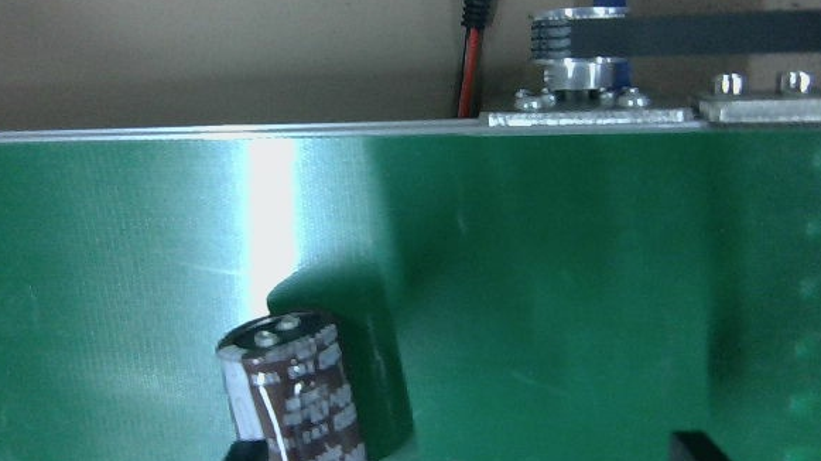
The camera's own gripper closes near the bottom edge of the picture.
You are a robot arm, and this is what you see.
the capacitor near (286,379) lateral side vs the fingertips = left
